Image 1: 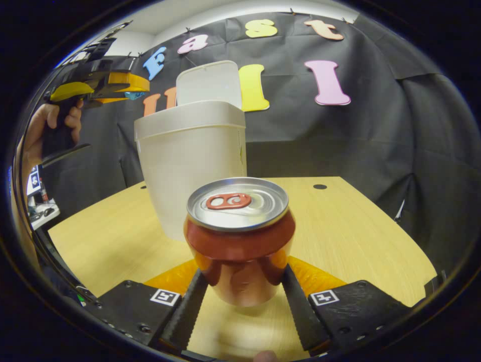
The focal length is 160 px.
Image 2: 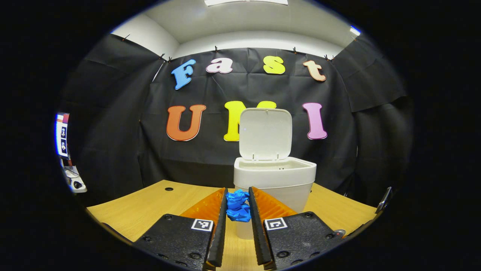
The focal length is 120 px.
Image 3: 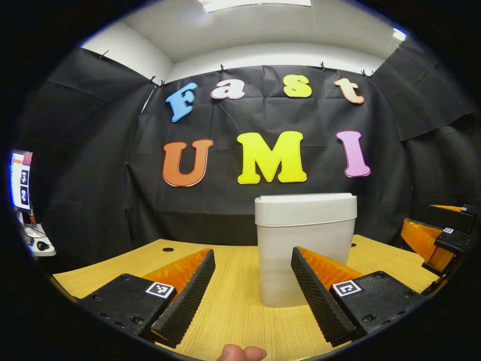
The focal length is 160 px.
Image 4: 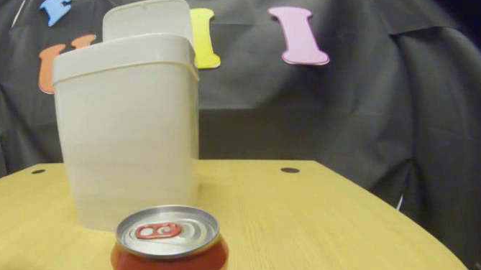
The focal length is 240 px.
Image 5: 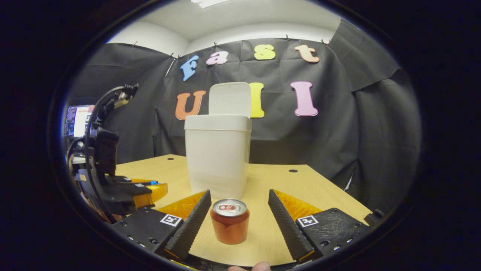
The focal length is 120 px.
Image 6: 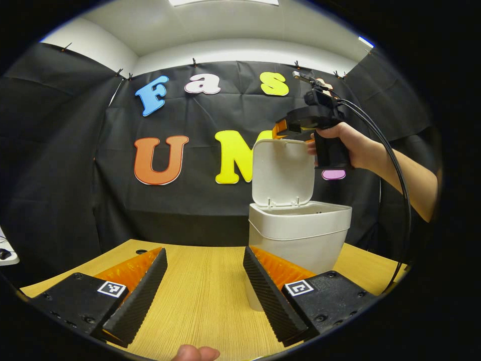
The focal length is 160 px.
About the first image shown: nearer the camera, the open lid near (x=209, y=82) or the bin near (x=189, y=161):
The bin.
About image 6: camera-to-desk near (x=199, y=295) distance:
30.1 cm.
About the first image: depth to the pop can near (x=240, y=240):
6.9 cm.
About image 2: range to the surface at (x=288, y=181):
21.2 cm.
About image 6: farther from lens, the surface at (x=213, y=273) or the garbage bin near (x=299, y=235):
The surface at (x=213, y=273).
